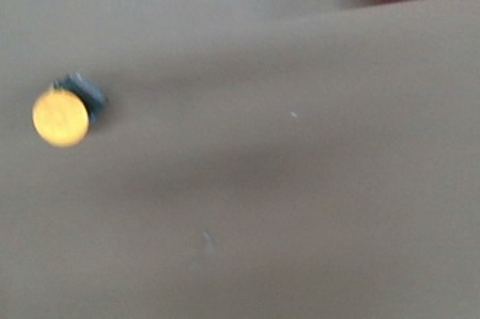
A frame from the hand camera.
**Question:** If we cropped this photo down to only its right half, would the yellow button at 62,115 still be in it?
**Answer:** no

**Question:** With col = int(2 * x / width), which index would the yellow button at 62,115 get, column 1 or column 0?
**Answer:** column 0

